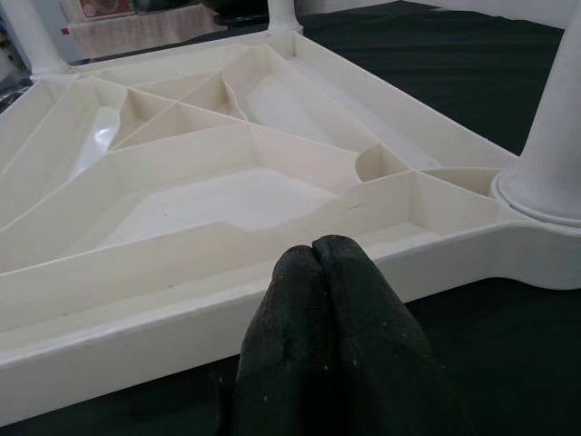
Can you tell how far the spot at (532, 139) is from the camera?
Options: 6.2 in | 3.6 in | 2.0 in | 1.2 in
6.2 in
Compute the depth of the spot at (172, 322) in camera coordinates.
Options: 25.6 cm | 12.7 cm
12.7 cm
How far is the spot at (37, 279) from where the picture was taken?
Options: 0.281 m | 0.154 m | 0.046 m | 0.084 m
0.154 m
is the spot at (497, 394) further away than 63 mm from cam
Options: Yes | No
Yes
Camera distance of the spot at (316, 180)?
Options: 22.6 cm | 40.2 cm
22.6 cm
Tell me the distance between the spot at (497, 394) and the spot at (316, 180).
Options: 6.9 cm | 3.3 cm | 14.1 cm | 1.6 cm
14.1 cm
